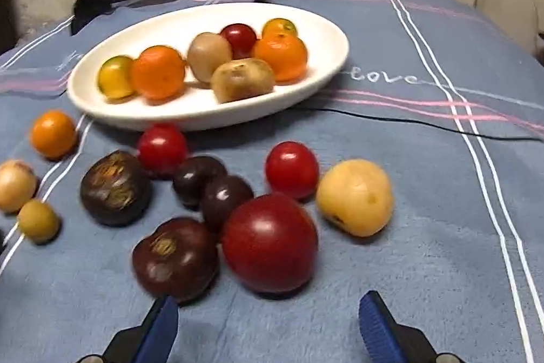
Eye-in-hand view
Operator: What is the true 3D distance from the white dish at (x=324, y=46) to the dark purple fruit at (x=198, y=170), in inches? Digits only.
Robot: 7.5
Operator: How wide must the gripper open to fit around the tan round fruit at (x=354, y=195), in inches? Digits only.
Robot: 1.5
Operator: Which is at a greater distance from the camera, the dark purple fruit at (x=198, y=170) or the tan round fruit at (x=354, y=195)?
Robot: dark purple fruit
